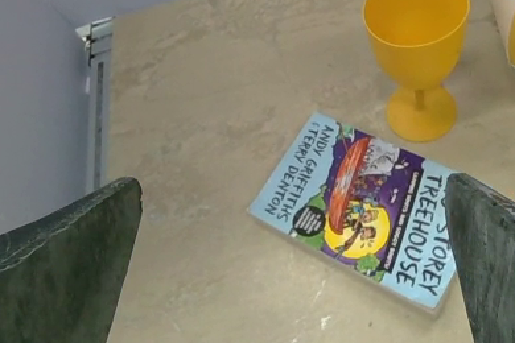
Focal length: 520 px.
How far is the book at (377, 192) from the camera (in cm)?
50.8
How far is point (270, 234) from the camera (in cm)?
51.2
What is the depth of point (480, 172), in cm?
50.5
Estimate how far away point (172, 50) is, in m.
0.67
